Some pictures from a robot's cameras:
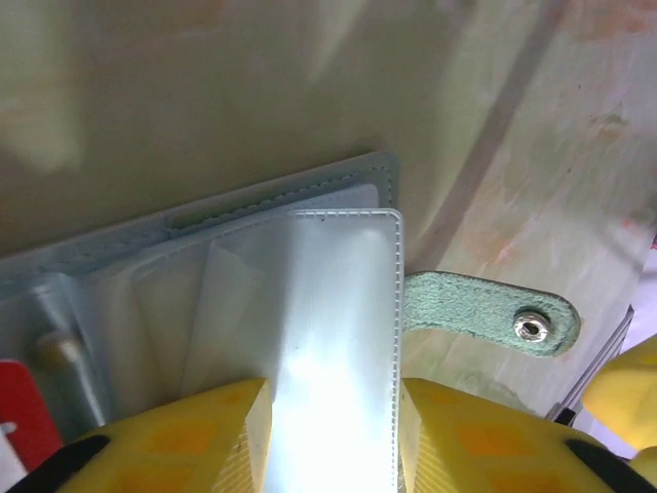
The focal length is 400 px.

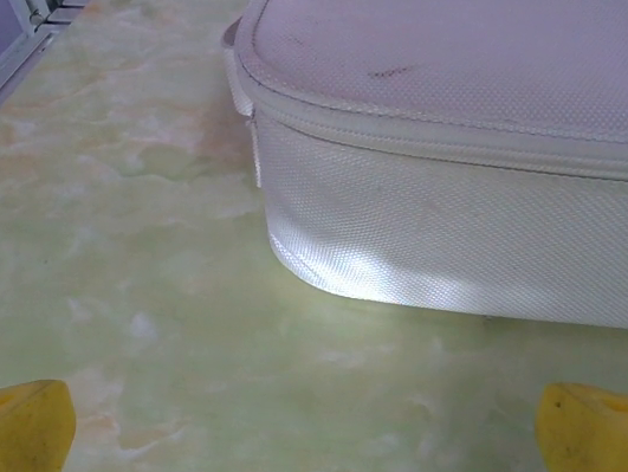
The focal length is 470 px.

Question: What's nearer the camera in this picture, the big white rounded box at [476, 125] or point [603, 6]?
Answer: Looks like the big white rounded box at [476, 125].

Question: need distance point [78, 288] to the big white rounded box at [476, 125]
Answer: That's roughly 16.9cm.

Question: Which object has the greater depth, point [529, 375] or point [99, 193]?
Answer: Probably point [99, 193].

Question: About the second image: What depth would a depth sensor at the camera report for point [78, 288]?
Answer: Roughly 19.5cm.

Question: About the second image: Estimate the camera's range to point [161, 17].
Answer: It's roughly 35.5cm from the lens.

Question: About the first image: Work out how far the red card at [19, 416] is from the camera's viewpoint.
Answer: Somewhere near 5.8cm.

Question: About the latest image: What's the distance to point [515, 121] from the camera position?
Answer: Its depth is about 12.5cm.

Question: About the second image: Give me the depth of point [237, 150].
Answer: 25.4cm from the camera.

